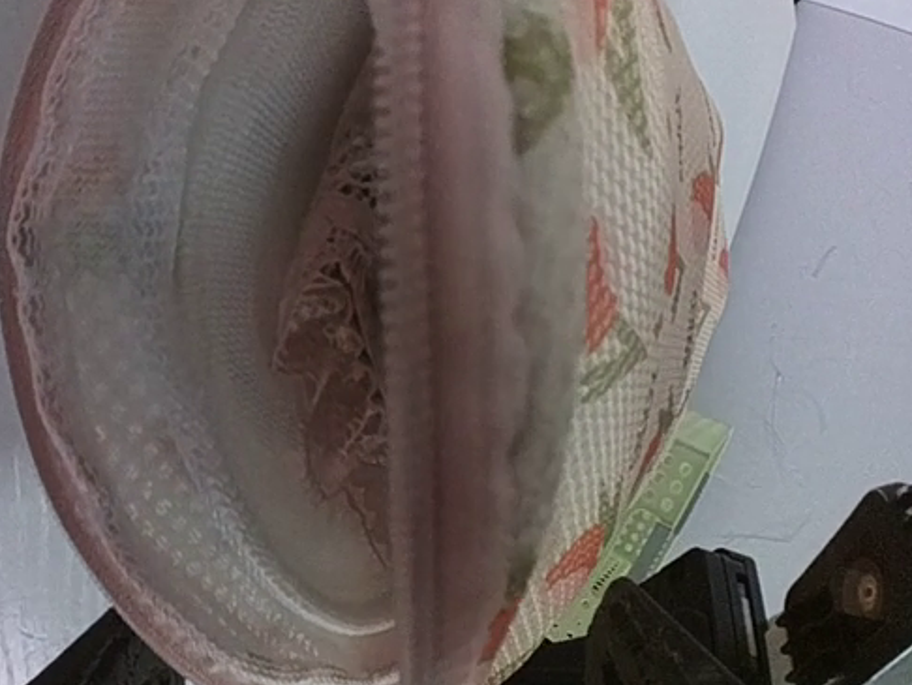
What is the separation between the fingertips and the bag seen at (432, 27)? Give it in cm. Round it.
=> 9 centimeters
